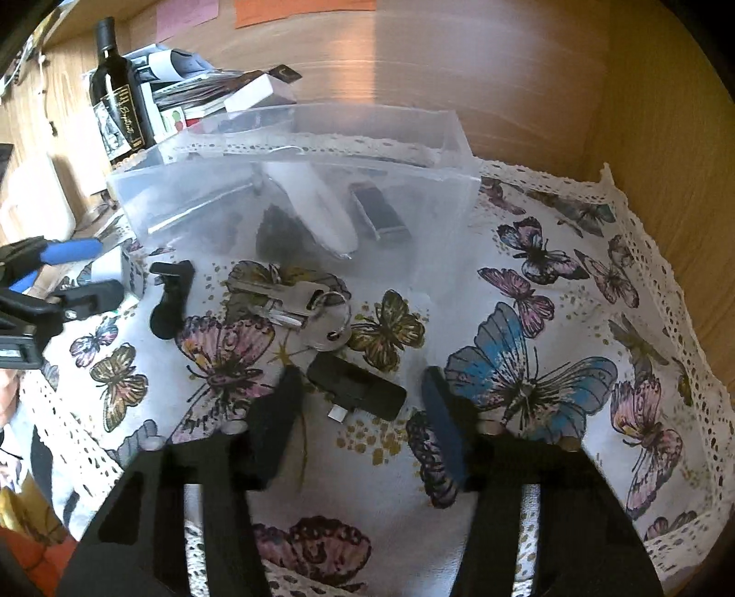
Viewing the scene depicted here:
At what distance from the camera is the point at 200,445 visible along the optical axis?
6.6 centimetres

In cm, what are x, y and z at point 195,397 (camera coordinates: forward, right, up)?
(11.2, -7.8, -4.4)

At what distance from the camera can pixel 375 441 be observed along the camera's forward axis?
0.341ft

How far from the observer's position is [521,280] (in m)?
0.163

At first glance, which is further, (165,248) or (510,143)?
(510,143)

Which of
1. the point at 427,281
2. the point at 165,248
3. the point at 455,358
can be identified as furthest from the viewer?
the point at 165,248

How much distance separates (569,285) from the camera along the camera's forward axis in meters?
0.160

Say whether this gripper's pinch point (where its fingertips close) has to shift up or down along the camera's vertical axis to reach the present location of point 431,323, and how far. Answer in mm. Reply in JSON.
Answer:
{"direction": "up", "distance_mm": 27}

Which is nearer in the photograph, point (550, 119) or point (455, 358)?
point (455, 358)

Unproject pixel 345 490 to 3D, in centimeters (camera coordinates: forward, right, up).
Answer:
(9.0, -0.6, -7.0)

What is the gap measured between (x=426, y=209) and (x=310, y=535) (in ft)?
0.456

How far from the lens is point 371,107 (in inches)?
8.16

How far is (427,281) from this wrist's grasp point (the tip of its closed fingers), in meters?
0.066

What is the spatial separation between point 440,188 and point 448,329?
7.0 cm

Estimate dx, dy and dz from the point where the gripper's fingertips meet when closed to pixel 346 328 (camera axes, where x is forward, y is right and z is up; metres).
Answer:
(0.010, -0.008, 0.025)

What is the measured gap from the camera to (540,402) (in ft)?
0.351

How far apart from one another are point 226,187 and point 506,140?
353mm

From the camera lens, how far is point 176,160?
0.207 meters

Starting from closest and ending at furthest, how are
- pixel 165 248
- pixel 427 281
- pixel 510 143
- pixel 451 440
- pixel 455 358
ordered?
pixel 451 440 → pixel 455 358 → pixel 427 281 → pixel 165 248 → pixel 510 143

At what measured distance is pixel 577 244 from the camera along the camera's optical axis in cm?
19.1

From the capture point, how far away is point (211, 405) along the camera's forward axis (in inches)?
4.34

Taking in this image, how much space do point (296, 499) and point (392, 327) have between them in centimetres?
9.2

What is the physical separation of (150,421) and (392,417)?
0.115m

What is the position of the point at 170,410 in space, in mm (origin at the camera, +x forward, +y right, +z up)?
(106, -91, -51)

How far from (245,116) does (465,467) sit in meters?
0.335

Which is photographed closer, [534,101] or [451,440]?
[451,440]

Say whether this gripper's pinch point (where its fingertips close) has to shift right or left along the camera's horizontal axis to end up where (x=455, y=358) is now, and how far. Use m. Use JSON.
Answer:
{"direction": "right", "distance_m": 0.044}
